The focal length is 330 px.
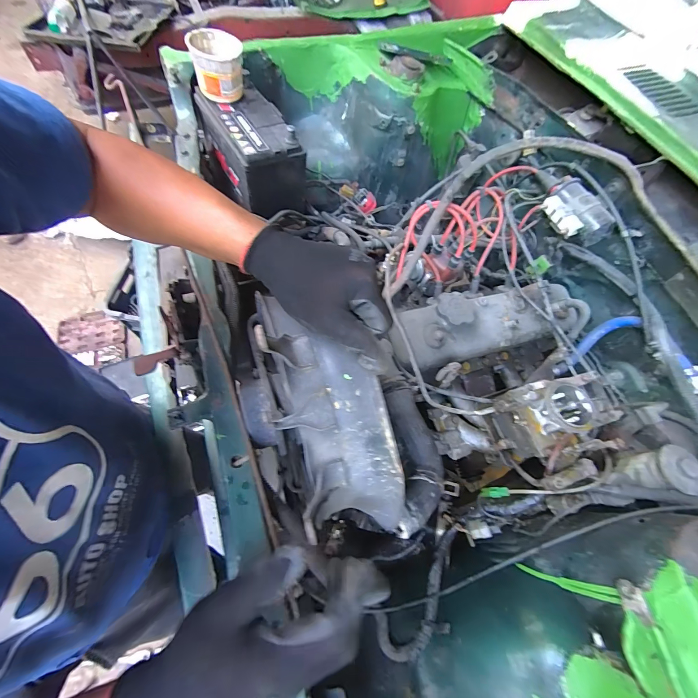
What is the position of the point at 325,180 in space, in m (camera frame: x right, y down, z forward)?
(-0.057, -0.419, 0.825)

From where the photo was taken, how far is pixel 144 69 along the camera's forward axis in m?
1.487

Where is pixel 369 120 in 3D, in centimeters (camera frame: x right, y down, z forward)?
(4.7, -51.0, 74.2)

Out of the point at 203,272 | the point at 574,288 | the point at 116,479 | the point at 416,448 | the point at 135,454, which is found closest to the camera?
the point at 116,479

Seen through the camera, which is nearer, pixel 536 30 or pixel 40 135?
pixel 40 135

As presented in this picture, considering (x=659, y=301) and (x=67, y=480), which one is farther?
(x=659, y=301)

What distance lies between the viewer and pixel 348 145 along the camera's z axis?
802 millimetres

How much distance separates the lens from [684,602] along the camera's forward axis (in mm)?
318

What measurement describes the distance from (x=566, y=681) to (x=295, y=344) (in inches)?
20.11

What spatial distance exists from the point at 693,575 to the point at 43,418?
1.892 ft

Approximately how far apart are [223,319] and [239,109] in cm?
47.1

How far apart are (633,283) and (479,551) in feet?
1.710

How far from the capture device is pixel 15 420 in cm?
19.6

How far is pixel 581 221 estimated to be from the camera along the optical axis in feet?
1.811

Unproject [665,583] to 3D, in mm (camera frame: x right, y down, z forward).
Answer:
(318, 235, 333)

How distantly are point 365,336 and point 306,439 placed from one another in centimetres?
10.8

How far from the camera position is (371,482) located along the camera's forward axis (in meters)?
0.325

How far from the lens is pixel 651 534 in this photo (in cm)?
37.5

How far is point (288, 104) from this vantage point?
2.591 feet

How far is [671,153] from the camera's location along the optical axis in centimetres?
52.0

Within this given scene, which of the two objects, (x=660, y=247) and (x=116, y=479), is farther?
(x=660, y=247)

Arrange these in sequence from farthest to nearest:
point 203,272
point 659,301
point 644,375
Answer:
point 644,375 → point 659,301 → point 203,272

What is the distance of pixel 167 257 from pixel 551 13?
3.309ft
